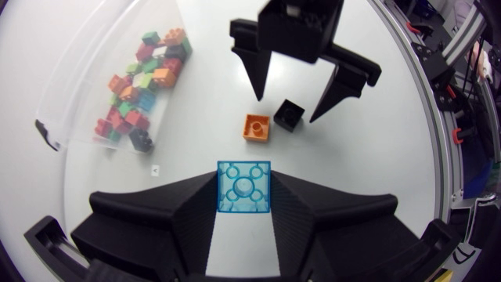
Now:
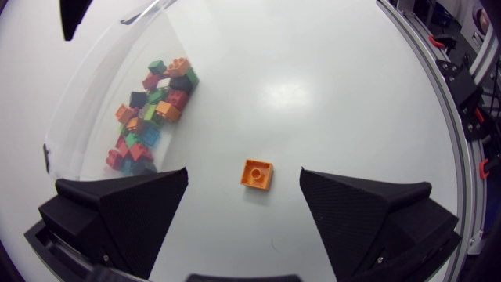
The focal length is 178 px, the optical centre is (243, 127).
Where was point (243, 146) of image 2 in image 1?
[240, 105]
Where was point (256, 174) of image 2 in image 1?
[257, 127]
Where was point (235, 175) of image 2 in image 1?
[236, 129]
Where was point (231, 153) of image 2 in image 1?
[229, 112]
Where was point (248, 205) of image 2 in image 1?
[250, 157]
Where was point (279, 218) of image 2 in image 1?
[280, 167]
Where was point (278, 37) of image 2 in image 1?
hidden
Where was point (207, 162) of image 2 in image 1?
[207, 121]
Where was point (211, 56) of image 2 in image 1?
[203, 28]
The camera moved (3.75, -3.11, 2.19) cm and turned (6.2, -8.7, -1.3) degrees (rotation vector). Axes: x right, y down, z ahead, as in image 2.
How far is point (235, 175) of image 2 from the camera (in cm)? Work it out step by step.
Match in image 1: (236, 129)
Lens distortion: small
With the camera's turn undone = (236, 129) rotated by (-6.2, 8.7, 1.3) degrees = (263, 149)
Parallax in x = 263 - 235 = 28 px
Pixels from centre = 263 - 243 = 20 px
Depth = (focal length * move right - pixels from centre * move ahead) / parallax = (178 * 3.75 - 20 * 2.19) / 28 = (667.5 - 43.8) / 28 = 623.7 / 28 = 22.3 cm
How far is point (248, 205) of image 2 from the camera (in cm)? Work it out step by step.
Match in image 1: (250, 157)
Lens distortion: too large to triangulate
Depth by eye ≈ 20.8 cm
